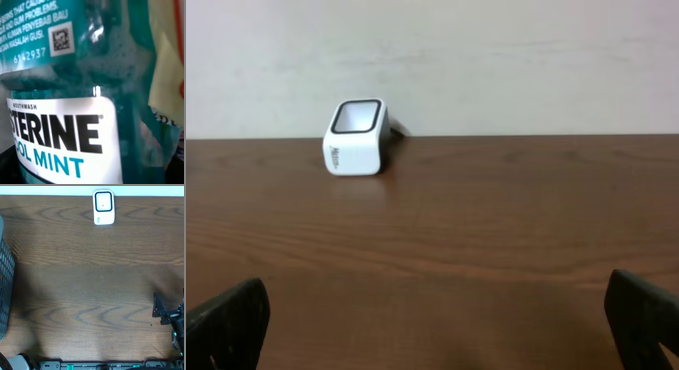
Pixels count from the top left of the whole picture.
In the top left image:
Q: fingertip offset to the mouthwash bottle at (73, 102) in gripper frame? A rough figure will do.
0.00 metres to the left, then 0.05 metres up, then 0.02 metres back

